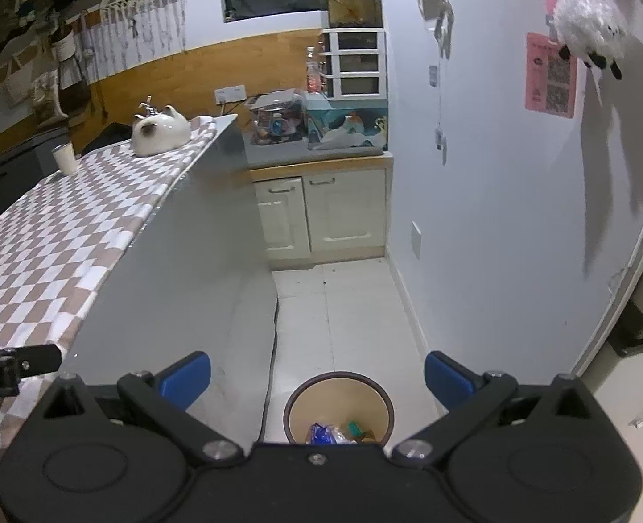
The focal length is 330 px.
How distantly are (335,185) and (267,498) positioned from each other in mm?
1306

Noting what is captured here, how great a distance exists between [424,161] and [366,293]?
25.03 inches

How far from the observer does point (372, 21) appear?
975 mm

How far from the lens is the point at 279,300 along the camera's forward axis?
1355 millimetres

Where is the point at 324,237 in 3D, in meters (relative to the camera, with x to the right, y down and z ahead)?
(0.013, -0.106, 1.445)

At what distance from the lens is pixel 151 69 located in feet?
4.62

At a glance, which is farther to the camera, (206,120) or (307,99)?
(307,99)

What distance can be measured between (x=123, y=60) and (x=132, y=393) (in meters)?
2.01

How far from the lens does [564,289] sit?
364 millimetres

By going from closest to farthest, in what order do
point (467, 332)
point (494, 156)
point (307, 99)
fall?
point (494, 156), point (467, 332), point (307, 99)

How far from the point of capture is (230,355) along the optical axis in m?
0.71

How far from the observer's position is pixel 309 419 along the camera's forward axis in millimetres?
789

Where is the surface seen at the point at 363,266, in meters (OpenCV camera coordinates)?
(0.188, 0.023, 1.492)

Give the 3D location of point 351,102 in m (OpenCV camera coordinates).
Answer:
(0.113, -0.596, 1.147)

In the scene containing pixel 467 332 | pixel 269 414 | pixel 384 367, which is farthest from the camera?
pixel 384 367

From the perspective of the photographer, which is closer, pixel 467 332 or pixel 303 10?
pixel 467 332

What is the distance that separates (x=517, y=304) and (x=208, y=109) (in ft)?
5.54

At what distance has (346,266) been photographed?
1513 mm

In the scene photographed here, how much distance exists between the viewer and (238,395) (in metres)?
0.72

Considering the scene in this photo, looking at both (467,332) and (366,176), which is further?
(366,176)

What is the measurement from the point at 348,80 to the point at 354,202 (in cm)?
49.9

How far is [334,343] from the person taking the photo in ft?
3.77

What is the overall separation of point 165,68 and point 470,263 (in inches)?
68.00
